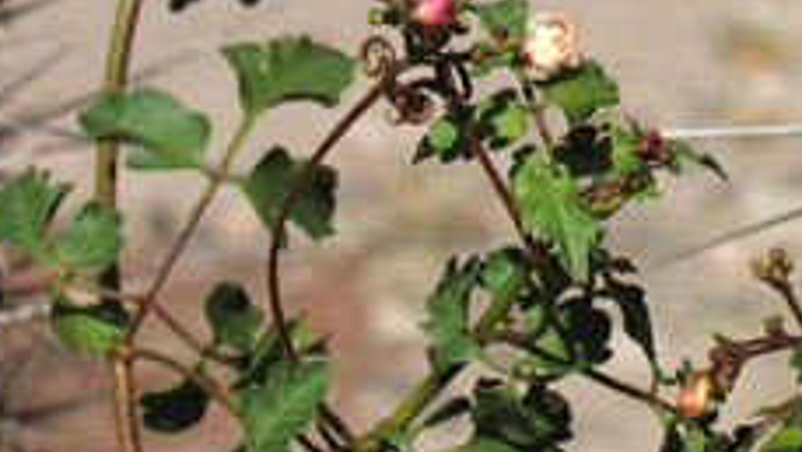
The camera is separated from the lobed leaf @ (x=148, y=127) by 28 centimetres.
